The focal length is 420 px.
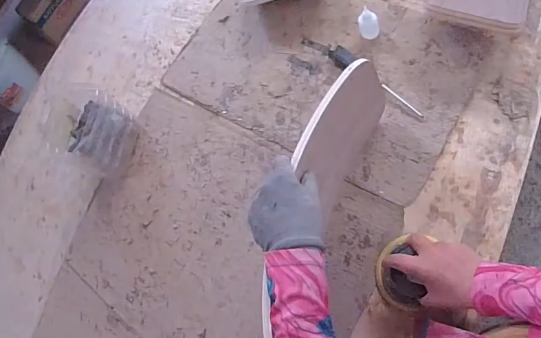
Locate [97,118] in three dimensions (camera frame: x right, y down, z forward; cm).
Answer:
(-33.2, -8.6, 74.3)

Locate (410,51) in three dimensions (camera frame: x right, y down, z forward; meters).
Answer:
(0.242, -0.210, 0.701)

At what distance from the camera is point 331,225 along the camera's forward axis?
654 millimetres

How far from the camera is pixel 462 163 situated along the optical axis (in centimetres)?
60.9

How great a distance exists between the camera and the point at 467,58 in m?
0.659

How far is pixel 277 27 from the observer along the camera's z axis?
2.657ft

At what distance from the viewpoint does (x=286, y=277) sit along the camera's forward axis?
0.427m

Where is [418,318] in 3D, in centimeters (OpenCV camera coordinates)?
(20.3, 22.1, 55.8)

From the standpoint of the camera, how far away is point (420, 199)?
616mm

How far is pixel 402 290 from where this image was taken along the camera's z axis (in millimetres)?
528

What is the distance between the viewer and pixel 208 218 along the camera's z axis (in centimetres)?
72.4

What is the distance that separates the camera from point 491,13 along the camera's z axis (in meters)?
0.582
